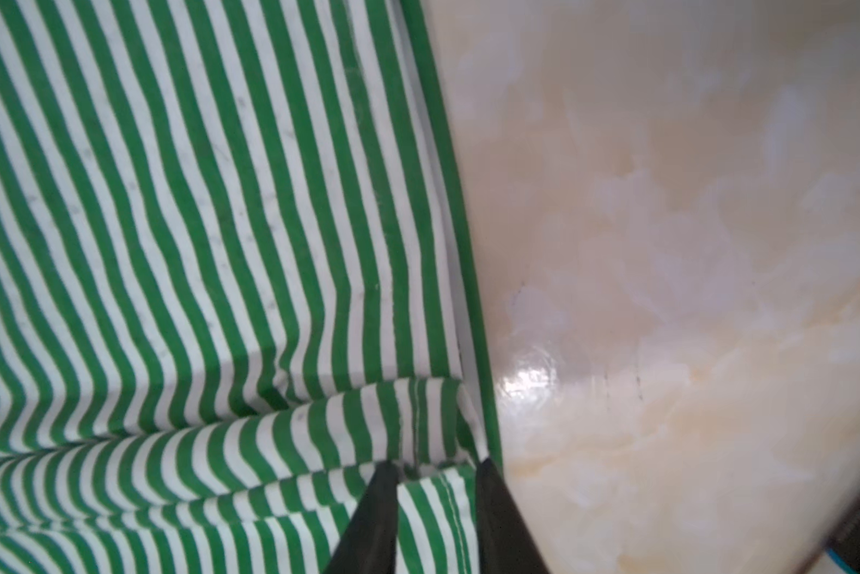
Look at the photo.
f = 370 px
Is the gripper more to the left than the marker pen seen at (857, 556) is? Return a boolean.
True
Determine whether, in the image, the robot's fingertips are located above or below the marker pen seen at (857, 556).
Above
